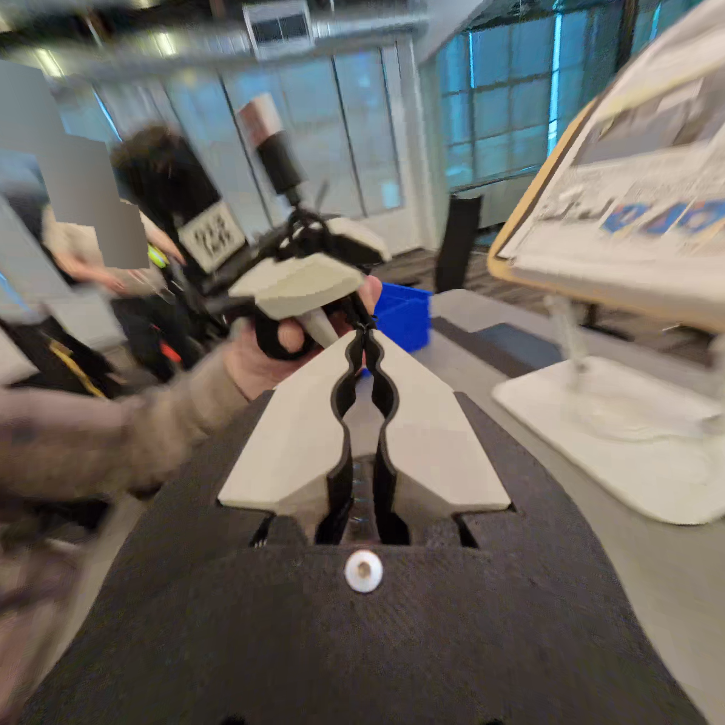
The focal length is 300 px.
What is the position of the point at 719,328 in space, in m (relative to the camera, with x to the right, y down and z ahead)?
(0.231, -0.022, 0.197)

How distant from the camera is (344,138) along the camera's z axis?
15.022 ft

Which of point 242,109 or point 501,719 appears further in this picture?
point 242,109

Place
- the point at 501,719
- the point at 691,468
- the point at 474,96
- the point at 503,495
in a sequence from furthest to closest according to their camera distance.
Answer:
the point at 474,96, the point at 691,468, the point at 503,495, the point at 501,719

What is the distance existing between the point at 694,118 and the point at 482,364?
1.057 ft

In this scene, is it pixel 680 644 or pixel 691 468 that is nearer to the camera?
pixel 680 644

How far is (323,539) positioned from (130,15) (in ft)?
16.977

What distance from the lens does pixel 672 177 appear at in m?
0.241

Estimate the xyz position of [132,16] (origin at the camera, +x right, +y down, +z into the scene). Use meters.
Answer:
(-2.341, -3.517, 3.095)

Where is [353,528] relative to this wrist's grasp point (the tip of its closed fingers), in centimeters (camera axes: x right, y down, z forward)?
(-0.9, 16.5, 12.3)

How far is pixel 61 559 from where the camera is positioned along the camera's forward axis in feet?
1.100

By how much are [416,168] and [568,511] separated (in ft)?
18.965

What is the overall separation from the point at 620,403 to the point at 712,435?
0.232 ft

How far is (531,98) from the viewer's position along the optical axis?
15.704 feet

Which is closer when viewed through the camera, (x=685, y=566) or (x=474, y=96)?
(x=685, y=566)

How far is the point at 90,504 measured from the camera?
53.8 centimetres

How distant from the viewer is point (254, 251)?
0.640ft

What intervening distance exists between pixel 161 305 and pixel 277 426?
7.842ft

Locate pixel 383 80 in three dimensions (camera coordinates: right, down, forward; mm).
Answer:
(298, -4086, 4403)

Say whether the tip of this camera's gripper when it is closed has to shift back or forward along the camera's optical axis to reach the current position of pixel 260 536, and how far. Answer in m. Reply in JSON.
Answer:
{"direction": "back", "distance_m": 0.094}

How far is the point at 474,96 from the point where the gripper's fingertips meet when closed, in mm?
6238

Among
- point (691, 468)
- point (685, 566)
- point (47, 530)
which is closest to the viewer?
point (685, 566)

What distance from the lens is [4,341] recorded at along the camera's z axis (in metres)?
0.646

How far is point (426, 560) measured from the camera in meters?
0.051

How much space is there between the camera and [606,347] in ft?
1.469

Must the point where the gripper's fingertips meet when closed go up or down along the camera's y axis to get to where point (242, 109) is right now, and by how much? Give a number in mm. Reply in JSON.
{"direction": "up", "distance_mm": 76}

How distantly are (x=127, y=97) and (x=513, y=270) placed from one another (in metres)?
5.315
